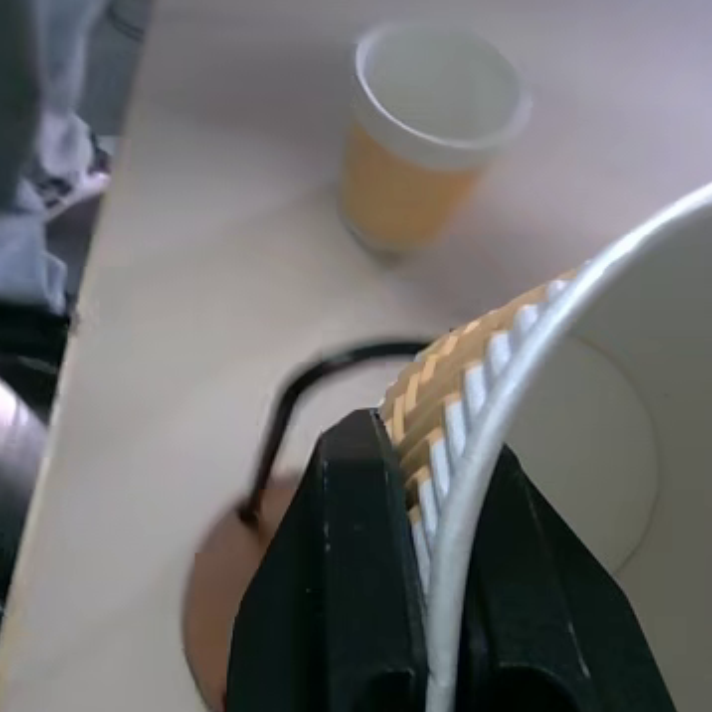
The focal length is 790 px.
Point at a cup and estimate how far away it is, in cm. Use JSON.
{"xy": [438, 96], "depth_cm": 35.3}
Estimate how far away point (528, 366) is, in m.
0.07
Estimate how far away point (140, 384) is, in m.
0.32
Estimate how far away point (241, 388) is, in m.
0.33
